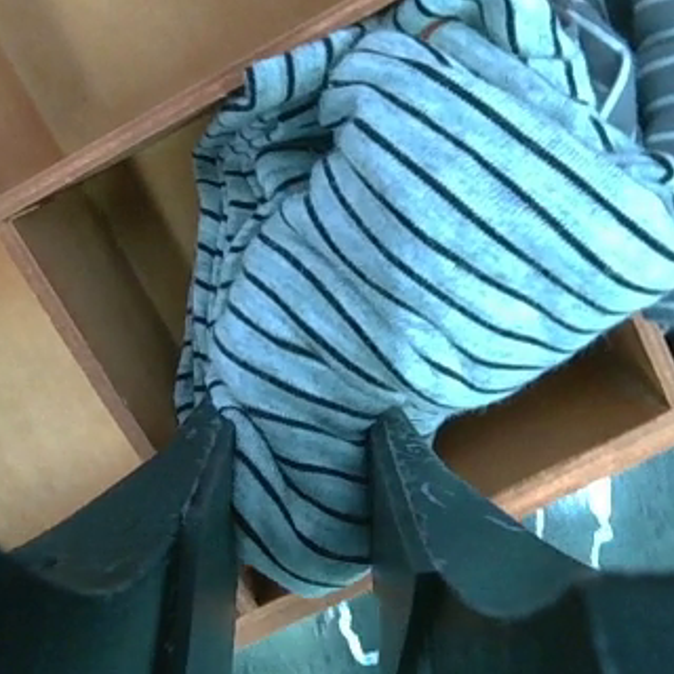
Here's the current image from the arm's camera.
Q1. Should the hand be moved left or right to match up with the cloth located at [430, 222]?
A1. Right.

Q2. What's the depth of the cloth located at [430, 222] in this frame?
A2. Around 118mm.

